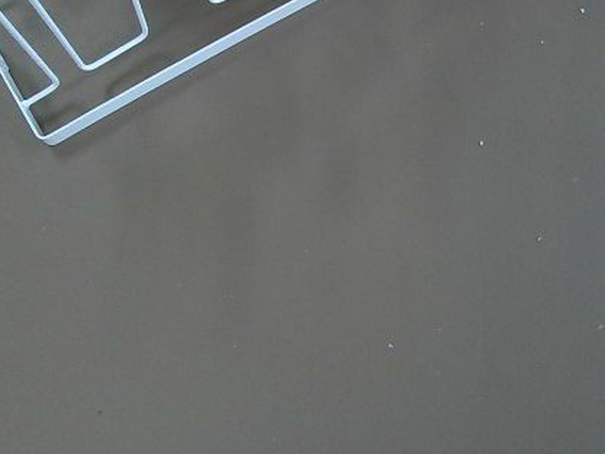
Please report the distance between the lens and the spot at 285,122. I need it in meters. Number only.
0.403
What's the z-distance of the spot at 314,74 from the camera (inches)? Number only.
16.0
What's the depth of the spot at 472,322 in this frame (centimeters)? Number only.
38.6
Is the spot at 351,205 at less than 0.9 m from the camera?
Yep
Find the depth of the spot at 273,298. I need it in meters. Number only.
0.388
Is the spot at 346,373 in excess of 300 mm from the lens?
Yep
